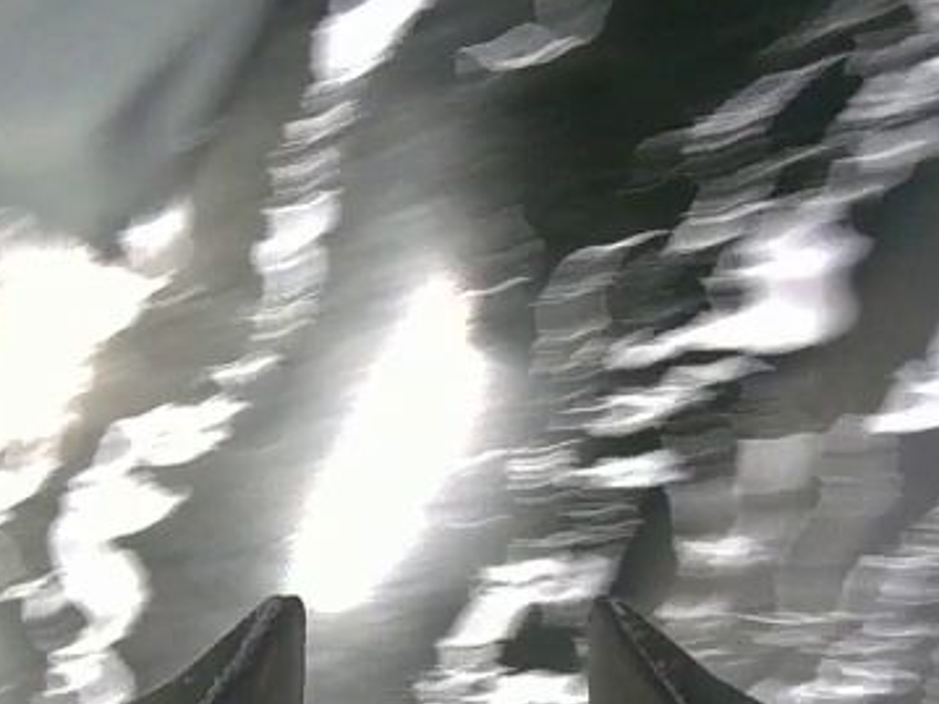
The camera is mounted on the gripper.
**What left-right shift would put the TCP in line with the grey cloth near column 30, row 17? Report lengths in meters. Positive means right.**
-0.109

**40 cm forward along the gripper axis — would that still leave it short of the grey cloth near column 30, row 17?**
No.

